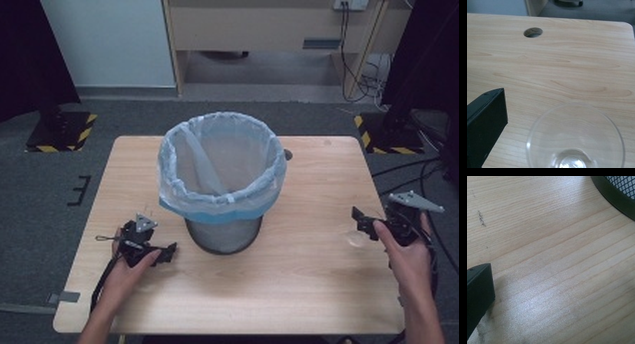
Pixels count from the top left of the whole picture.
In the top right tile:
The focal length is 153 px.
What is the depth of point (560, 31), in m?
0.394
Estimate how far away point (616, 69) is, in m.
0.293
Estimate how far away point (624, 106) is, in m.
0.239
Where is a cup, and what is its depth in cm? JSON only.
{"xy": [575, 139], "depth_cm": 20.9}
